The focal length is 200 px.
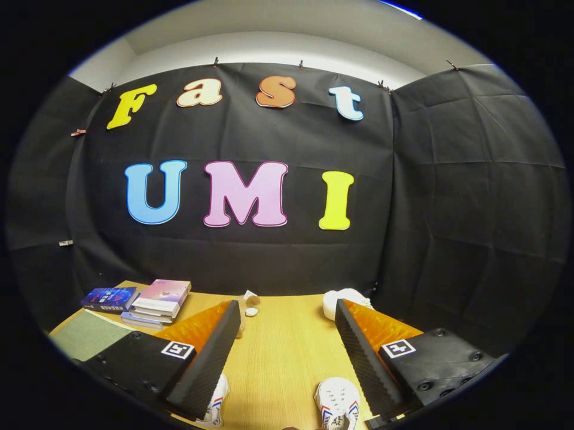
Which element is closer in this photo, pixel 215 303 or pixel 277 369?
pixel 277 369

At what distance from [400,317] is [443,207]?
68.1cm

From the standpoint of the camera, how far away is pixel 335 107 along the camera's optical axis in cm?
87.4

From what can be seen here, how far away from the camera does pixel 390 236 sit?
96.0cm

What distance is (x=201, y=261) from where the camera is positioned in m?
0.795

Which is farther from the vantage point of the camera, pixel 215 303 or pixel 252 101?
pixel 252 101

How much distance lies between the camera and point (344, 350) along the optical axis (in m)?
0.380

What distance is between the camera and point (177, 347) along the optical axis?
0.198 ft

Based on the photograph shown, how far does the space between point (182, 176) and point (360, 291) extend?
110.5 cm

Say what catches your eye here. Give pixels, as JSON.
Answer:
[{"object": "green mat", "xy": [83, 337]}]

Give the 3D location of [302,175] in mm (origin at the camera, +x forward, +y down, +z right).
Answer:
(856, -204, 70)

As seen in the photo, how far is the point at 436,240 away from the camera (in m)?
0.694

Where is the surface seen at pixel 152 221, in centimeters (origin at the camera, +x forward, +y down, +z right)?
(74.4, 2.6, -61.5)

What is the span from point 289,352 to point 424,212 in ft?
2.854

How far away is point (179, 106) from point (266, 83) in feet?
1.520

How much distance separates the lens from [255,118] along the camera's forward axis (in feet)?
2.638

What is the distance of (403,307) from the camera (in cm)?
78.3

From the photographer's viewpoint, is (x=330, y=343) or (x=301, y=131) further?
(x=301, y=131)
